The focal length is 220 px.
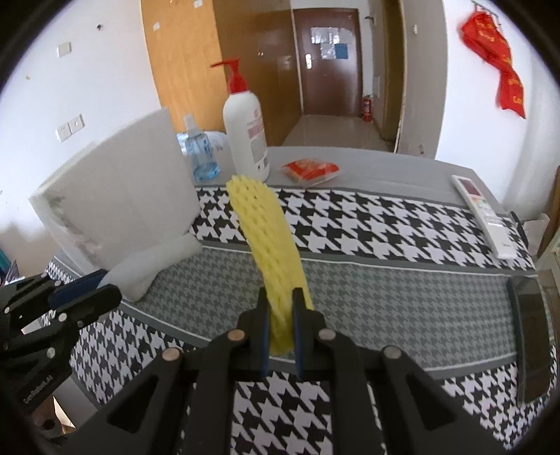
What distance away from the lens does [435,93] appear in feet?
2.54

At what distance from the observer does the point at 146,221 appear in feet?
0.66

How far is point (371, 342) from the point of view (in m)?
0.15

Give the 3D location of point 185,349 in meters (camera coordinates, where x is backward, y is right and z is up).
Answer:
(-0.160, -0.085, -0.100)

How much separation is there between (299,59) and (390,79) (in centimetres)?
166.7

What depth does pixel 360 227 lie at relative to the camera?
0.24 meters

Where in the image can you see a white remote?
[485,215]

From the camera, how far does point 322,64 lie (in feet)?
8.30

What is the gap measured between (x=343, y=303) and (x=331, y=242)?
7.4cm

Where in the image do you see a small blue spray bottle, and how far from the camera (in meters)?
(200, 154), 0.332 meters

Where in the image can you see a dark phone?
(534, 336)

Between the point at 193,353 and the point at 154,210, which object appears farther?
the point at 154,210

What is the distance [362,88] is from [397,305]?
3.72 meters

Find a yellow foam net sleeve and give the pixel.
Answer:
(270, 238)

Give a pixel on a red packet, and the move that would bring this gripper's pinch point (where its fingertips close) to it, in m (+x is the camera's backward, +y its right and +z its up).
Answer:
[310,170], offset (-0.170, 0.043, 0.134)

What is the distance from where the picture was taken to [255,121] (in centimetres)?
26.4

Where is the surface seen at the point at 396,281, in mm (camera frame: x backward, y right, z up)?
(-184, 112, -42)

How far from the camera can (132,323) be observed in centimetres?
17.9

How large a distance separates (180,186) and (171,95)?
56.92 inches

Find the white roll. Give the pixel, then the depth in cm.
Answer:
(151, 263), 12.7 cm

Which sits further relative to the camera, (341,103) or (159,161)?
(341,103)

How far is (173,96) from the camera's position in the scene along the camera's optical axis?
1.13 meters
